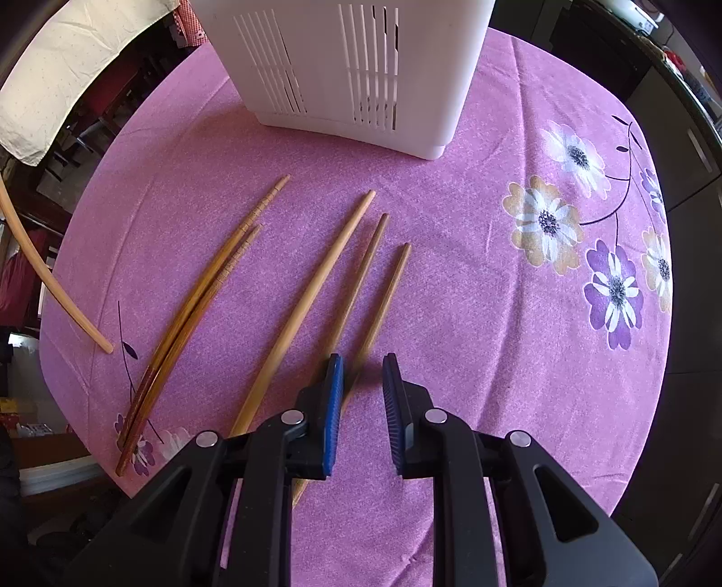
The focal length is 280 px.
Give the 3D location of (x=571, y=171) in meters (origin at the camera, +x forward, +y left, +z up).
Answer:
(0.143, -0.156, 0.092)

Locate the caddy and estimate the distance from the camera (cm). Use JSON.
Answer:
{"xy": [352, 68], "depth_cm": 9.4}

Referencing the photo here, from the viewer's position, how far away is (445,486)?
5.2cm

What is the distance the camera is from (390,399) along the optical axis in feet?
0.307

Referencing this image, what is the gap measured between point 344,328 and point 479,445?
83 millimetres

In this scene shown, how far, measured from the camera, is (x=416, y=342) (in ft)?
0.431

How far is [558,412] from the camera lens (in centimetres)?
11.7

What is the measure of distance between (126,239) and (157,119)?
14.1 centimetres

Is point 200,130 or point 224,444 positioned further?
point 200,130

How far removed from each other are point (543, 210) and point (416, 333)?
11.2 cm

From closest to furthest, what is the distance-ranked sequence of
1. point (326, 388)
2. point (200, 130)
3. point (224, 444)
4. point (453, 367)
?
point (224, 444), point (326, 388), point (453, 367), point (200, 130)

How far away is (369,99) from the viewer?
0.113m

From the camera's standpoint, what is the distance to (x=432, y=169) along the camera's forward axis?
148mm

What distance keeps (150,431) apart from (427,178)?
239 millimetres

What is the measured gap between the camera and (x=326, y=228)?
0.145m

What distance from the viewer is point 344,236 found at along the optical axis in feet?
0.455

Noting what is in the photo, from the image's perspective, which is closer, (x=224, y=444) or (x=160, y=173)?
(x=224, y=444)

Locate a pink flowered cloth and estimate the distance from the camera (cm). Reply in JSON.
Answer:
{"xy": [520, 317], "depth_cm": 12.9}

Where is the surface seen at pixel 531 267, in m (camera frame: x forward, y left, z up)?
(0.133, -0.096, 0.017)
